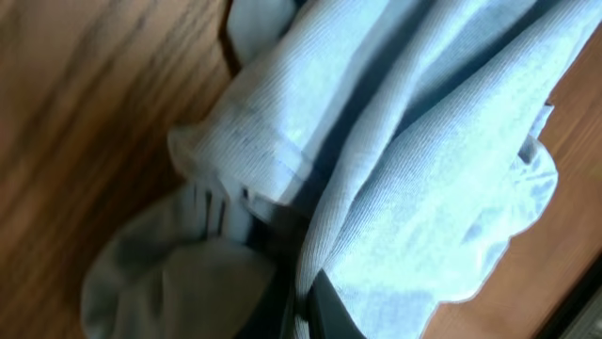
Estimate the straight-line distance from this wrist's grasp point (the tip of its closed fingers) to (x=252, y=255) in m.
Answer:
0.039

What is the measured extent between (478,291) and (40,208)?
1.016ft

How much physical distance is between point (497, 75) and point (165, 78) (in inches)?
5.47

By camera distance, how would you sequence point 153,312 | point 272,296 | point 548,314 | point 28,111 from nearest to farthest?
point 272,296 → point 28,111 → point 153,312 → point 548,314

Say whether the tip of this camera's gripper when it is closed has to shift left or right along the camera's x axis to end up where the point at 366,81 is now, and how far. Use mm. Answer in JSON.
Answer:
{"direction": "right", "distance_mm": 26}

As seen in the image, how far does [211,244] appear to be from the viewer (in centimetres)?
13.3

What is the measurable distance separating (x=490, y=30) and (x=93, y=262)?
0.660 ft

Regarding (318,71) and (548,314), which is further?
(548,314)

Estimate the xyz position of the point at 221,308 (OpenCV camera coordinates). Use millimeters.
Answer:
(-32, 56, 123)

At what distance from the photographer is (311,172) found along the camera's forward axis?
116 mm

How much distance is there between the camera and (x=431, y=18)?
123 mm

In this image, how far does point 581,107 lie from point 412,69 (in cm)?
22.9

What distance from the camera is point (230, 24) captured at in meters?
0.125

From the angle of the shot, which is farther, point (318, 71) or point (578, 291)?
point (578, 291)

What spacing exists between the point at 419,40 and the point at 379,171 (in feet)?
0.181

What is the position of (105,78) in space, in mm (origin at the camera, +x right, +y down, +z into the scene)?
(-74, -35, 114)

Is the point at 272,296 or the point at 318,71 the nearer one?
the point at 272,296

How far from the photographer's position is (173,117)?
0.127 meters

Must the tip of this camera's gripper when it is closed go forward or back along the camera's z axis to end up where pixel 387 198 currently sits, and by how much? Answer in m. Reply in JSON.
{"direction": "forward", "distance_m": 0.025}

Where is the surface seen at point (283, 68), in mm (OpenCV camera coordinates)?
(-6, -35, 104)

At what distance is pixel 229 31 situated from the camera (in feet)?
0.413

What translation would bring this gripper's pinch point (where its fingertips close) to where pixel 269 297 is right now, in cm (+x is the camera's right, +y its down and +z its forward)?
(-0.6, -0.5, -2.5)

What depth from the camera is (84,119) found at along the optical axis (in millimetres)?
115

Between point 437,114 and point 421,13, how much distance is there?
0.042 metres

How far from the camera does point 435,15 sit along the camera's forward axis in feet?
0.404

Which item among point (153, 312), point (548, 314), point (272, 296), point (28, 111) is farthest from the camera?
point (548, 314)

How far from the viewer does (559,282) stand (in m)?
0.331
